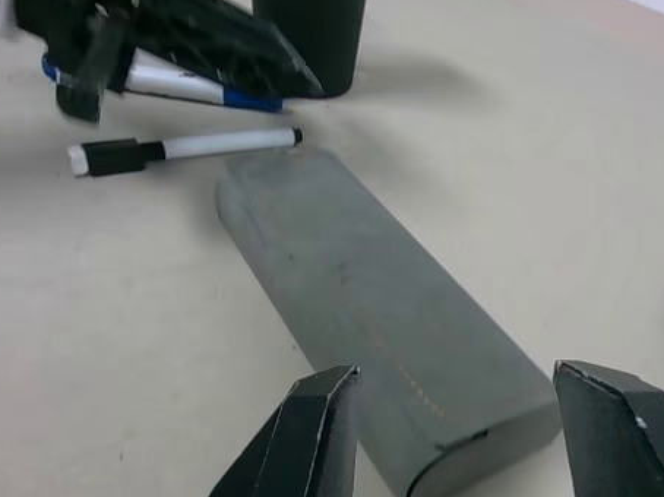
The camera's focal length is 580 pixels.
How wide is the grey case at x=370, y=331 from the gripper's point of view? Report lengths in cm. 5.8 cm
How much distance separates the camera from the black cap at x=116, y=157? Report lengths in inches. 9.9 in
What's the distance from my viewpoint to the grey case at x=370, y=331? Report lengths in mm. 177 mm
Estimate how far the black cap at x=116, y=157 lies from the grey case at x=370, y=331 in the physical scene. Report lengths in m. 0.157 m
